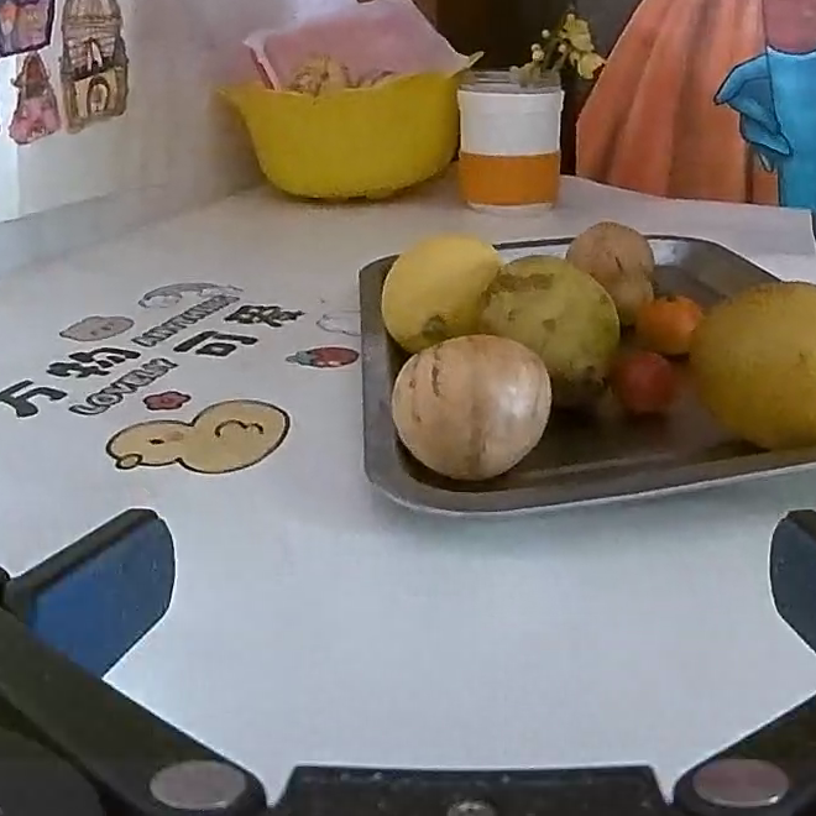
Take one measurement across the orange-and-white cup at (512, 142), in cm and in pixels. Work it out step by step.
True size ≈ 7.6 cm
Opposite edges: (460, 142), (559, 142)
Apparent size = 559 − 460 = 99 px
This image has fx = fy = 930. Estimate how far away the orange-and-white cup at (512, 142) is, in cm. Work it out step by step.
Distance = focal length × true size / apparent size = 930 × 7.6 / 99 = 71.4 cm
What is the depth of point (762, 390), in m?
0.277
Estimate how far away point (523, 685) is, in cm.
19.6
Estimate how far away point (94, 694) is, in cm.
6.4
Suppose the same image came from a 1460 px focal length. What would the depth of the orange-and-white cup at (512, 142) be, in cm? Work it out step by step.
Distance = focal length × true size / apparent size = 1460 × 7.6 / 99 = 112.1 cm
